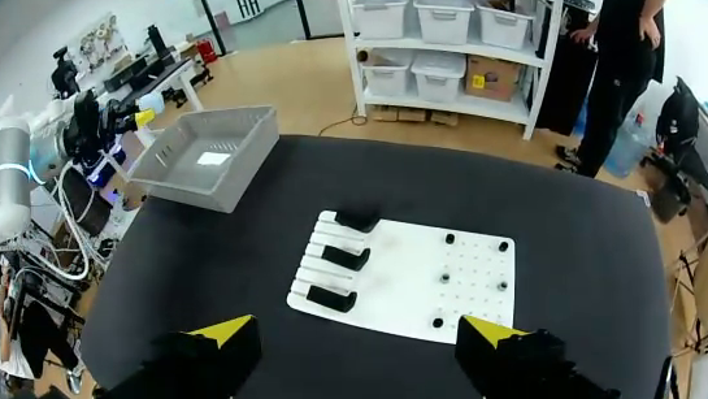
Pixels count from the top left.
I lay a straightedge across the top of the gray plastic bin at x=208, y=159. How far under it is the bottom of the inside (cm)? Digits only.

7.8

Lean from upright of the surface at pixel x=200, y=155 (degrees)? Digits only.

87

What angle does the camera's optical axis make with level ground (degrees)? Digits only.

50

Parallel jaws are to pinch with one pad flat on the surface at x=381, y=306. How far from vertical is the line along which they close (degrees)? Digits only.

1

